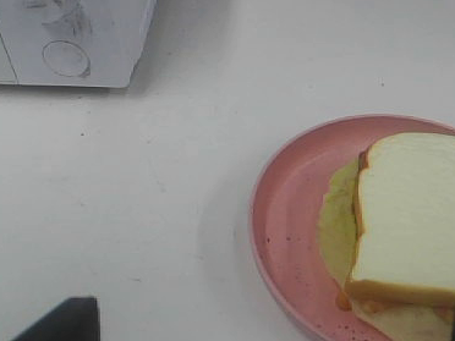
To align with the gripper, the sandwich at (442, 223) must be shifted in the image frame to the left.
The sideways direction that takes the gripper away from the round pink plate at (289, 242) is left.
